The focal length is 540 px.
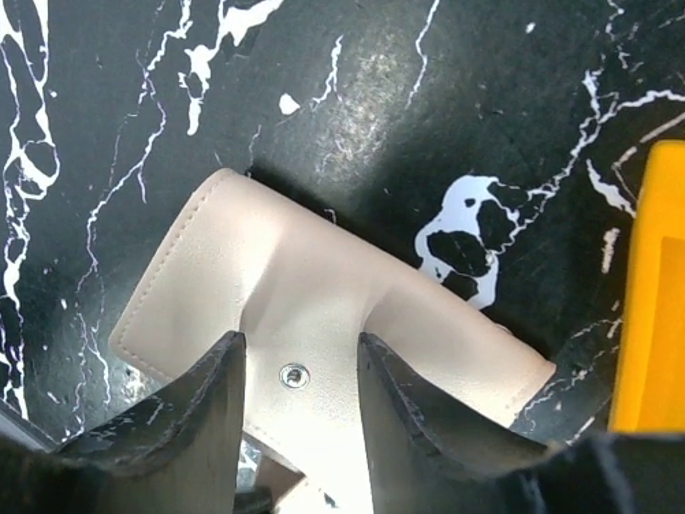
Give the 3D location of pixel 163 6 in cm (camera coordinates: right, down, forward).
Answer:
(-5.3, -7.4, 15.6)

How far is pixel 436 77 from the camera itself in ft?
0.442

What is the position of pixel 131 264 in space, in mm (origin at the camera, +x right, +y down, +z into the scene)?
(-77, 3, 192)

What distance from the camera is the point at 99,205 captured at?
190 millimetres

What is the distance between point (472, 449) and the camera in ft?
0.234

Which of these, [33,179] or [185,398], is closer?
[185,398]

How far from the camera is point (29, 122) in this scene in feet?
0.626

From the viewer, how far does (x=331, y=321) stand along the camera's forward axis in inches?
5.96

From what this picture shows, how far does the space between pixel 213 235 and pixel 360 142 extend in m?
0.048

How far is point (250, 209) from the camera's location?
0.486 ft

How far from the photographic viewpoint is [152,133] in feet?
0.563

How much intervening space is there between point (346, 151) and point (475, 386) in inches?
2.85

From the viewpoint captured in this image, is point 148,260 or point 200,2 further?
point 148,260

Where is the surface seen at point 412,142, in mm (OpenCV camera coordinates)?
(18, -30, 142)

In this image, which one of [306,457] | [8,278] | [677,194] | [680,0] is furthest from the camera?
[8,278]

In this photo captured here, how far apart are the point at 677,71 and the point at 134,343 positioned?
0.488 feet

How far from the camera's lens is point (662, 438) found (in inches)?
1.41

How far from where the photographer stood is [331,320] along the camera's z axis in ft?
0.496

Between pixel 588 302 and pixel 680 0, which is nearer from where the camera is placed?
pixel 680 0

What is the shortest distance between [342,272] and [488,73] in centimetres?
6.2

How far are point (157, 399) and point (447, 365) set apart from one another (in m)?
0.080

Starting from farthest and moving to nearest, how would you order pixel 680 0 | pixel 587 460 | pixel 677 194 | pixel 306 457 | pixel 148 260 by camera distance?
pixel 148 260
pixel 306 457
pixel 680 0
pixel 677 194
pixel 587 460

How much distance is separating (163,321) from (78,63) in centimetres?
9.4
